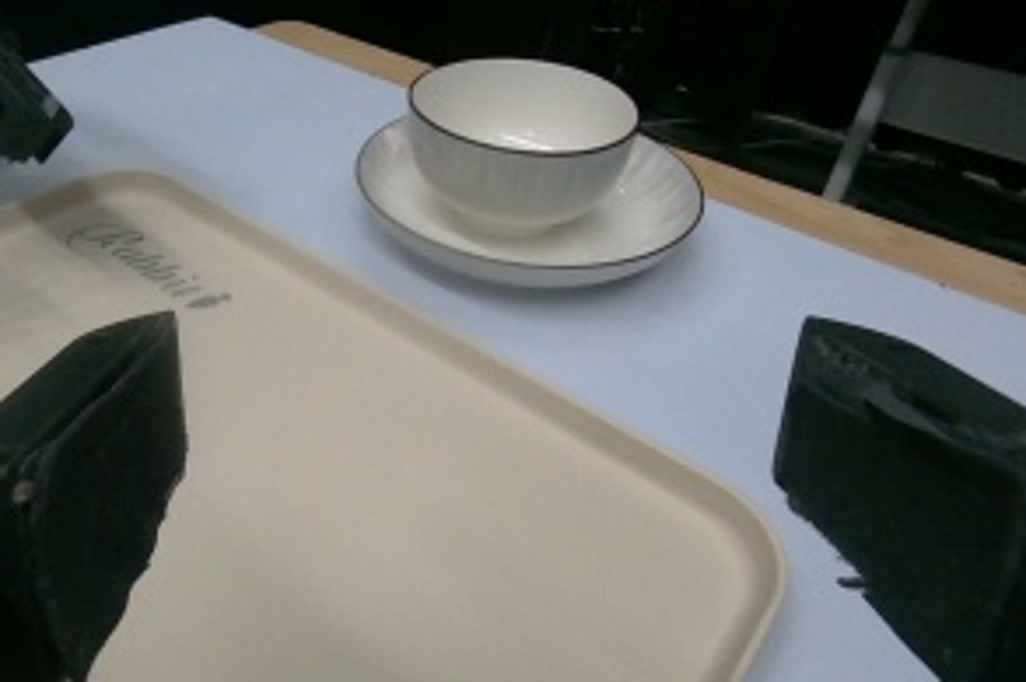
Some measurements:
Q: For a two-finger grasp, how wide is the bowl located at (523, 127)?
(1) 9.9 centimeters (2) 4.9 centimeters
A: 1
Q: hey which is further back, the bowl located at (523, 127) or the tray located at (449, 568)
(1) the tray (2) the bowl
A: 2
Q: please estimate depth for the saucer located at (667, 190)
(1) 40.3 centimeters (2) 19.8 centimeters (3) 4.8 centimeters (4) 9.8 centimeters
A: 1
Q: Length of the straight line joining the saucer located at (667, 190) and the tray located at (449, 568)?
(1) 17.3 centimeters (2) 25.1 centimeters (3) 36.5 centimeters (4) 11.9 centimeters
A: 2
